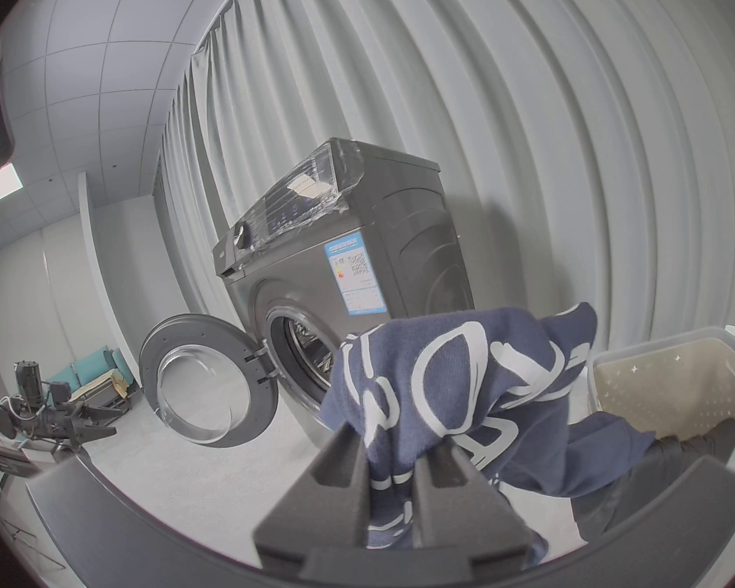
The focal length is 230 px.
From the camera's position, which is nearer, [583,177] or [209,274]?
[583,177]

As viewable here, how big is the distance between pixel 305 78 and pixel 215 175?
3.139 ft

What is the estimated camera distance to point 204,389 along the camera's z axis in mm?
583

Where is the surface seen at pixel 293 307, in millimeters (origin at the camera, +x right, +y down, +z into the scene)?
(-151, 28, 458)

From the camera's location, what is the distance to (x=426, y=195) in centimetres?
43.8

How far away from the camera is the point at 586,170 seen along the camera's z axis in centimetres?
40.5

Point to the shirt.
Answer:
(457,383)

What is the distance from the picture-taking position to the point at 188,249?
1.997m

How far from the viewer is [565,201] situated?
50.9 cm

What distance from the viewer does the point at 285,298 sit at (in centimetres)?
46.8

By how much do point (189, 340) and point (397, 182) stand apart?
2.210 feet

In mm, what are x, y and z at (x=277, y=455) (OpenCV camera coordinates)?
(-396, 697, 843)

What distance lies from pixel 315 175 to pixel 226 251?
0.399m

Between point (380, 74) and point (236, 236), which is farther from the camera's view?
point (380, 74)

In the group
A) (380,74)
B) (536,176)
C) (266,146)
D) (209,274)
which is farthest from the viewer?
(209,274)

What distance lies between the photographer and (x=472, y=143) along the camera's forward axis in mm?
599

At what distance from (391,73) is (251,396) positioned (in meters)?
1.141

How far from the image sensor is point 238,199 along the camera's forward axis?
51.64 inches
